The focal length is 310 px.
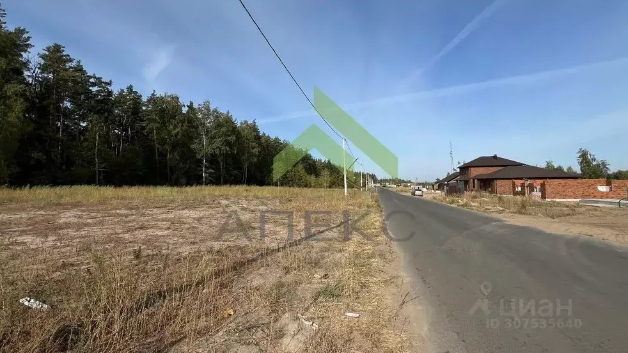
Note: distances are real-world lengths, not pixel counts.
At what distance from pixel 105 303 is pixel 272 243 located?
518 centimetres

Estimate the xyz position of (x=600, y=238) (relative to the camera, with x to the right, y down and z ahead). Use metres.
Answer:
(8.52, 1.84, 9.15)

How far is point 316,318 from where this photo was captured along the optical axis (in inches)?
146

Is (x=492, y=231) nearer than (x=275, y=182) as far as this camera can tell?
Yes

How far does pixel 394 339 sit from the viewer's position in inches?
128

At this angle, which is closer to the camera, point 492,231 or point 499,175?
point 492,231

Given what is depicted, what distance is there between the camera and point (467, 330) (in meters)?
3.50

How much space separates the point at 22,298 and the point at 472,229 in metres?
12.2

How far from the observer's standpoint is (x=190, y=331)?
322 cm

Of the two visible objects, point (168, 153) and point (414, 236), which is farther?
point (168, 153)

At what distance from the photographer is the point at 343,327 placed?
346cm

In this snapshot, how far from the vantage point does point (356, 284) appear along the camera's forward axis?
5.01m

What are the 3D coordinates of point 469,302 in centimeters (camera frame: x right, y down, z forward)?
(219, 178, 434)

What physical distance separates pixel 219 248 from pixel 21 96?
34.6 m

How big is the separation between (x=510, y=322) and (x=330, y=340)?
2.24 metres

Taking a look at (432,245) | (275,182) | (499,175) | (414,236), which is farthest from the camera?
(275,182)

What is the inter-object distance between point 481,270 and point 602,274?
78.6 inches

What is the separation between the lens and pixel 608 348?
10.0 ft

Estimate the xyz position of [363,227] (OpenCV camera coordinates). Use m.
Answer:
(1.95, 2.03, 12.15)

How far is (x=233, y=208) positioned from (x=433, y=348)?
16292mm

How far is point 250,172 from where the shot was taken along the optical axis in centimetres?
6156

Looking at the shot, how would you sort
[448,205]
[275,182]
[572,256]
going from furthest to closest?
[275,182]
[448,205]
[572,256]

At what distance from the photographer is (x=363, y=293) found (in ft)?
15.4
